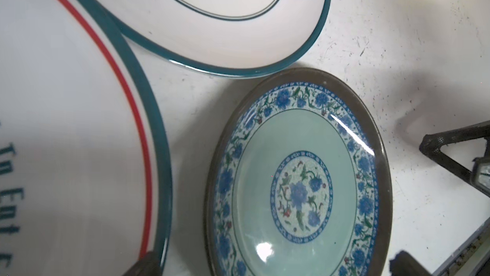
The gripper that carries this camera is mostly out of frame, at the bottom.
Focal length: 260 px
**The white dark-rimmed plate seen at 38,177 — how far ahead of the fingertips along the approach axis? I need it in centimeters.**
about 1.6 centimeters

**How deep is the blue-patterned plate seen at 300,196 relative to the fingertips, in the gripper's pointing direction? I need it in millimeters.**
about 67 millimeters

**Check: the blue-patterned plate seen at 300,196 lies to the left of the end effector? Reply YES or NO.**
NO

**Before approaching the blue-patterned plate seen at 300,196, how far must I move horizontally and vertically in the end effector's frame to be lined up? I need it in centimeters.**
right by 1.7 centimeters, down by 3.3 centimeters

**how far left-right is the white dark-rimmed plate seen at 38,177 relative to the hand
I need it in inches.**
left by 3.5 inches

